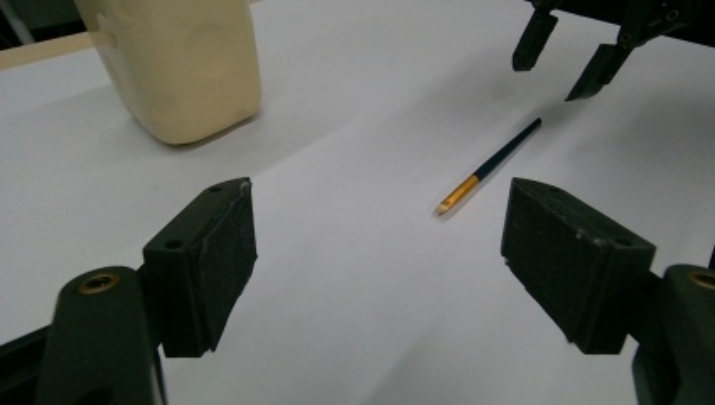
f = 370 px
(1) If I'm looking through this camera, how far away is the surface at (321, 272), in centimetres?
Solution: 19.1 cm
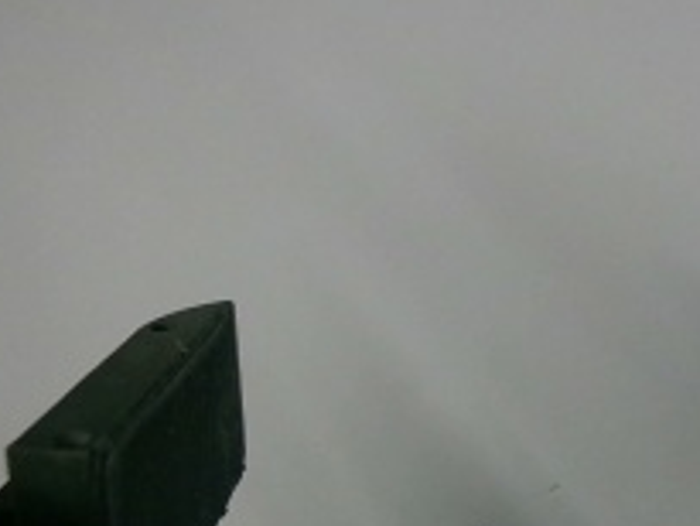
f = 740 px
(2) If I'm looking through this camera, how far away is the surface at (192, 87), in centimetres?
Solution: 21.2 cm
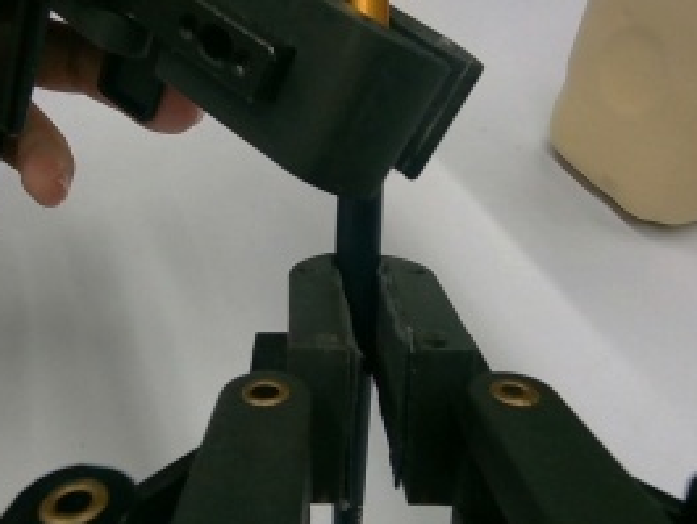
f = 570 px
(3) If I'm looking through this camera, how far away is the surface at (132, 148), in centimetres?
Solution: 29.8 cm
